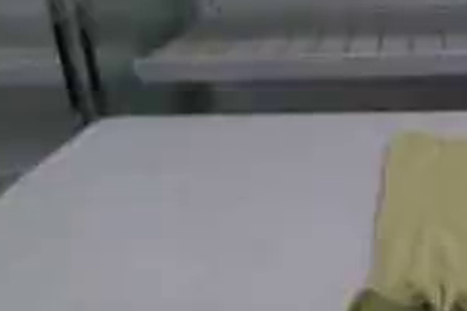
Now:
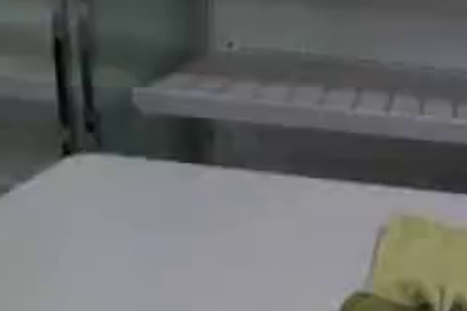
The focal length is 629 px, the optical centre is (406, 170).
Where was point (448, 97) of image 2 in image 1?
[436, 32]
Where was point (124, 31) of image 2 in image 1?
[117, 6]
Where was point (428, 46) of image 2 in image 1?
out of view
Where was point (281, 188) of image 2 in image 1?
[292, 125]
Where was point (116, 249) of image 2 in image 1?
[157, 190]
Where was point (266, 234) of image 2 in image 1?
[286, 163]
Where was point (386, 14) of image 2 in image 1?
out of view
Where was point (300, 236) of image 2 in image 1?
[316, 161]
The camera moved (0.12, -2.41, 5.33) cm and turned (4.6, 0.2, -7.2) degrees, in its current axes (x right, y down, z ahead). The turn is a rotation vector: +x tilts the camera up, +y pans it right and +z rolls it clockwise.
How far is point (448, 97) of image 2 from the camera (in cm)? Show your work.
Match in image 1: (436, 32)
Lens distortion: small
Without the rotation = (436, 32) rotated by (-4.6, -0.2, 7.2) degrees = (447, 89)
Parallax in y = 89 - 97 = -8 px, too small to triangulate
Depth ≈ 118.2 cm
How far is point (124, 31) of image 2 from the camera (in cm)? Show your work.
Match in image 1: (117, 6)
Lens distortion: small
Without the rotation = (117, 6) rotated by (-4.6, -0.2, 7.2) degrees = (139, 24)
Parallax in x = 139 - 124 = 15 px
Pixels from centre = 139 - 406 = -267 px
Depth = (focal length * move right - pixels from centre * move ahead) / parallax = (629 * 0.12 - (-267) * 5.33) / 15 = (75.48 - (-1423.11)) / 15 = 1498.59 / 15 = 99.9 cm
